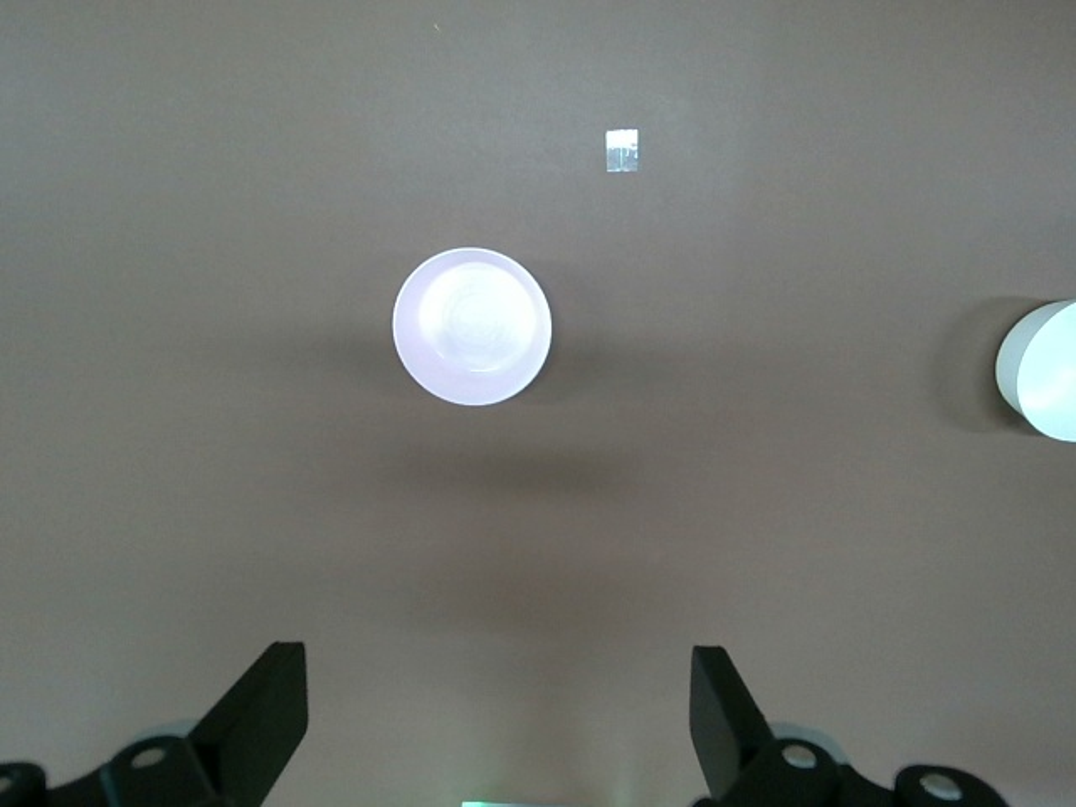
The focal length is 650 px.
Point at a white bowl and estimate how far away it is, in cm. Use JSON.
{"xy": [1043, 370], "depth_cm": 51.2}
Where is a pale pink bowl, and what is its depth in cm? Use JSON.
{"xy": [471, 325], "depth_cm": 53.6}
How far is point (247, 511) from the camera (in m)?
0.585
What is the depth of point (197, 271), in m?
0.522
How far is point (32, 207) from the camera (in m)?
0.506
